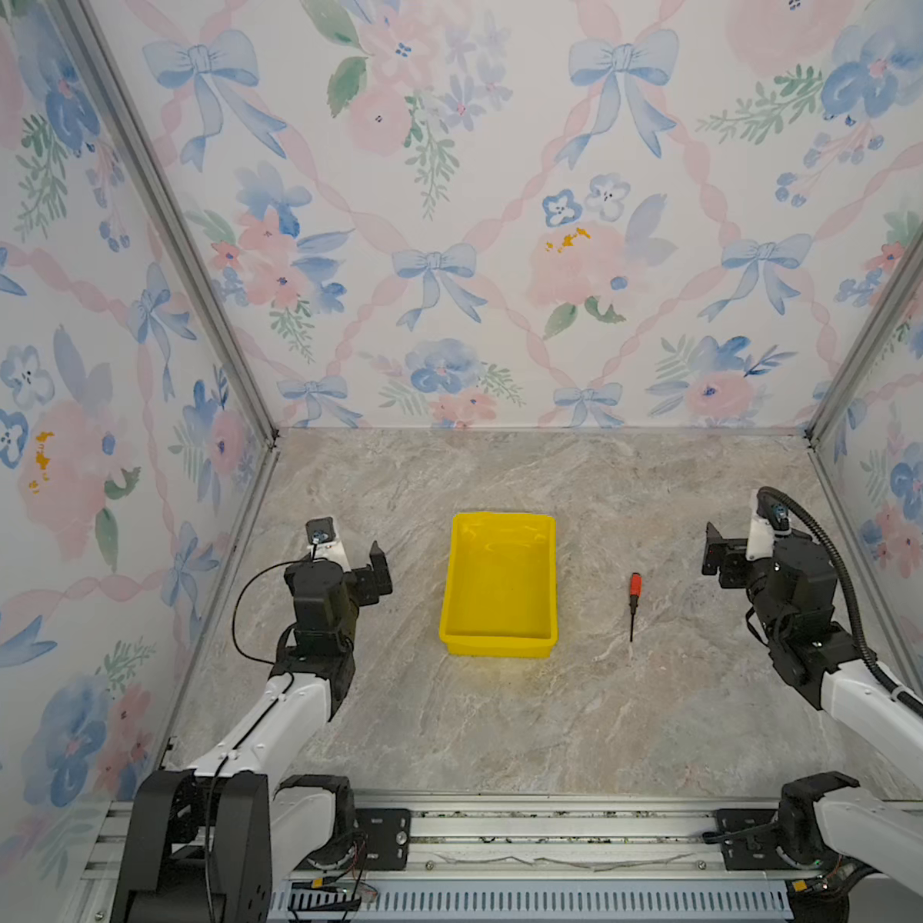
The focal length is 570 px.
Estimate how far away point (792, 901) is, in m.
0.721
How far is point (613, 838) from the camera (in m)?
0.771
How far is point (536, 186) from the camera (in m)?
0.881
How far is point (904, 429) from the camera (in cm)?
100.9
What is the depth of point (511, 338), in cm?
108.7
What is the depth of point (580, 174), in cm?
86.6
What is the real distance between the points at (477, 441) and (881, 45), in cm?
86.2
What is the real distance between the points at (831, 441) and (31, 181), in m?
1.370
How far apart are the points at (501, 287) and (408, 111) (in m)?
0.301
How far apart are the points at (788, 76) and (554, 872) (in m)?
1.092
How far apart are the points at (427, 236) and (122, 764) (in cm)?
91.0
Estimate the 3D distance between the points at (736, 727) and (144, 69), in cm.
122.2
